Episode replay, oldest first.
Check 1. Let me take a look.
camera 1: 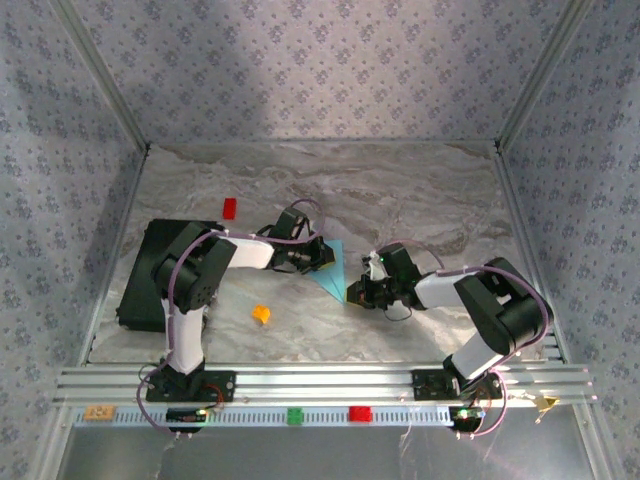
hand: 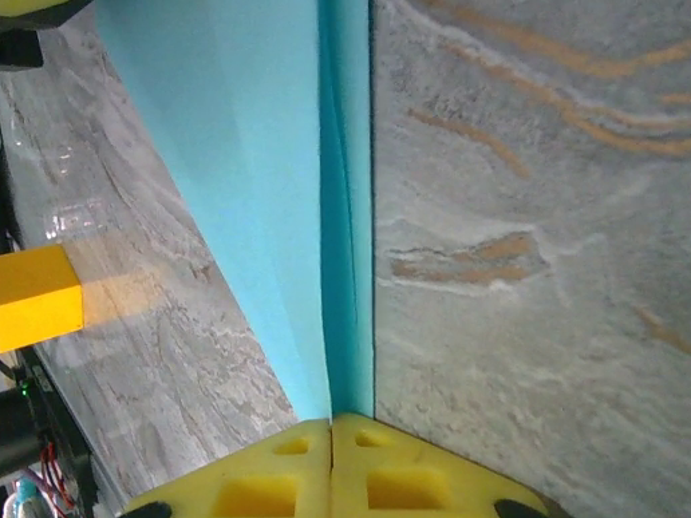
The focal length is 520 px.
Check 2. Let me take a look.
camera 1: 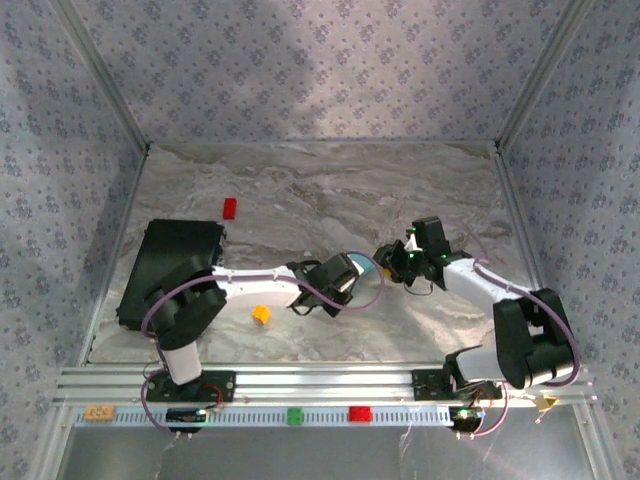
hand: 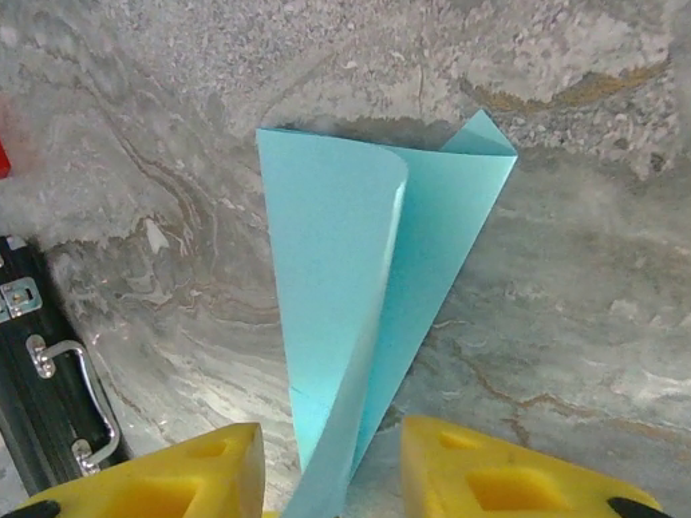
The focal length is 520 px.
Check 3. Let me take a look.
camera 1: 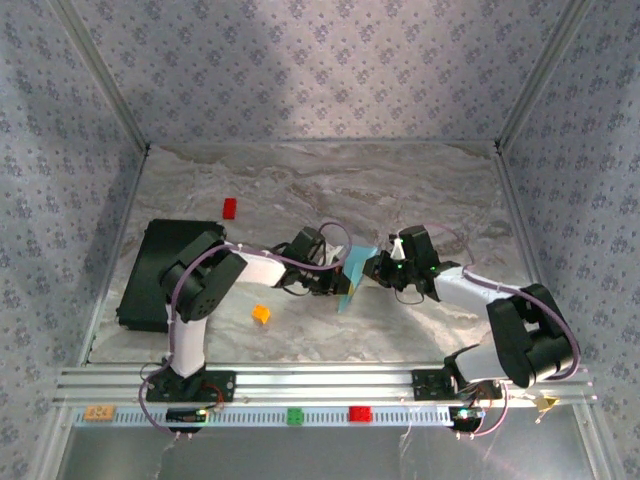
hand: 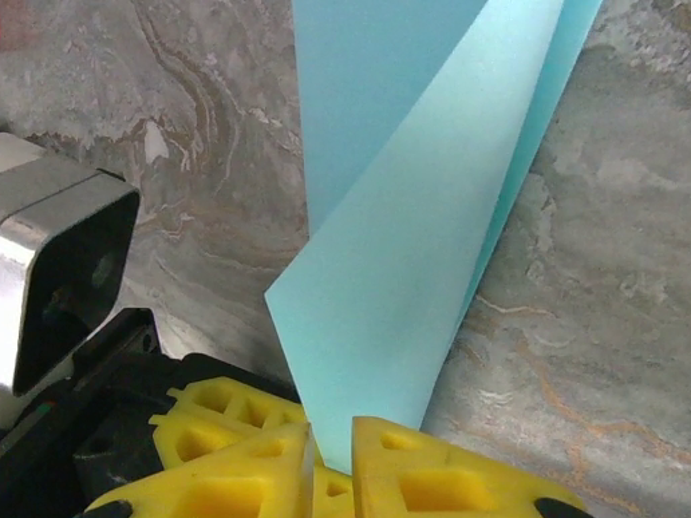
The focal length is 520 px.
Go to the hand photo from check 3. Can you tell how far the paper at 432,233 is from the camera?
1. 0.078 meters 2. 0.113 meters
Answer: 2
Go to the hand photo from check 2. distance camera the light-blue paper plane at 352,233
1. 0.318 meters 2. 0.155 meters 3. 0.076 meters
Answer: 2
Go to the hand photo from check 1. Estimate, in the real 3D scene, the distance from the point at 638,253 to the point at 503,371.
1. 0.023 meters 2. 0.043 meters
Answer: 1
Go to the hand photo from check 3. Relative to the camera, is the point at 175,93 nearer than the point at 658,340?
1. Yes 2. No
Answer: 2
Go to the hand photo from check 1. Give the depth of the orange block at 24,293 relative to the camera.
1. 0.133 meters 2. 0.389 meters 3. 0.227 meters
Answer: 3
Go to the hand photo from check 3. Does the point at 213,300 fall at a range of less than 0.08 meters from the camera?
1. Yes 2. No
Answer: 2
